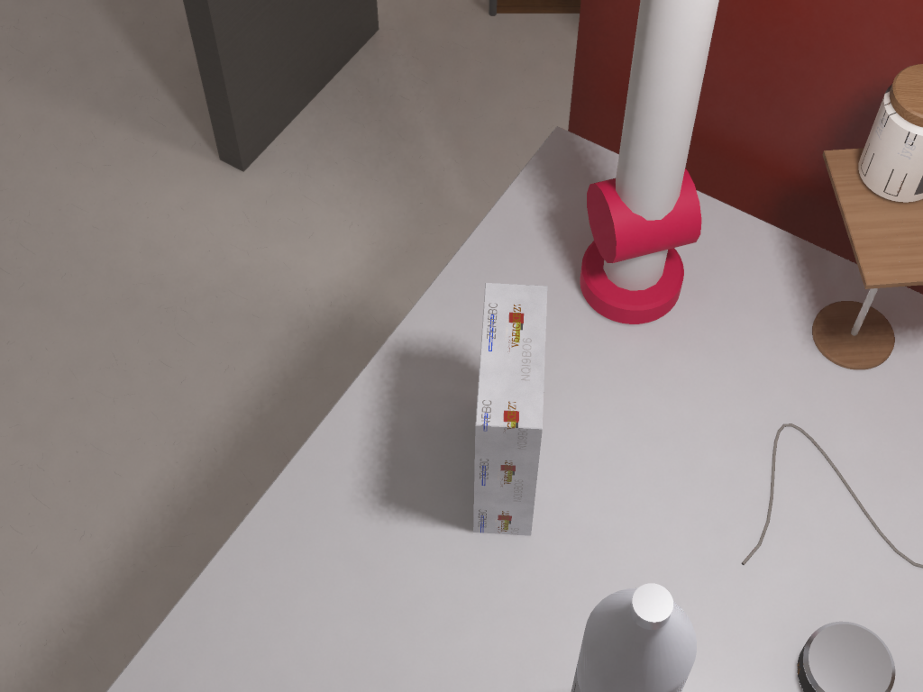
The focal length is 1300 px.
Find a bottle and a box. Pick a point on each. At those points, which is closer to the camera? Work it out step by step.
Bottle: pixel (636, 643), depth ≈ 97.2 cm
Box: pixel (509, 407), depth ≈ 114.9 cm
Compare the depths: 97.2 < 114.9
Answer: bottle
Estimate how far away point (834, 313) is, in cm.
146.2
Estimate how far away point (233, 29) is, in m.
2.181
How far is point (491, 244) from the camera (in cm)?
152.4
